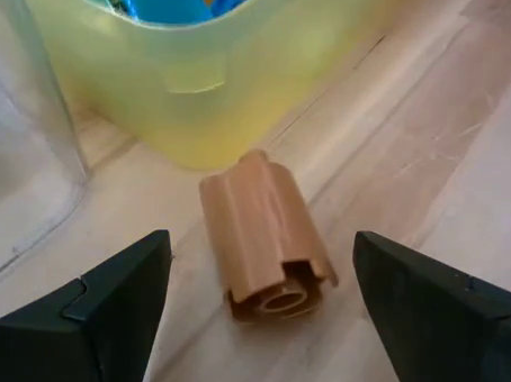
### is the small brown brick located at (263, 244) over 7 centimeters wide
No

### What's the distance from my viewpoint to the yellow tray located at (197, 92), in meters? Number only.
0.120

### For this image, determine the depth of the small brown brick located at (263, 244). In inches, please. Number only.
3.8

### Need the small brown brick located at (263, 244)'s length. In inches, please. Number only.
1.9

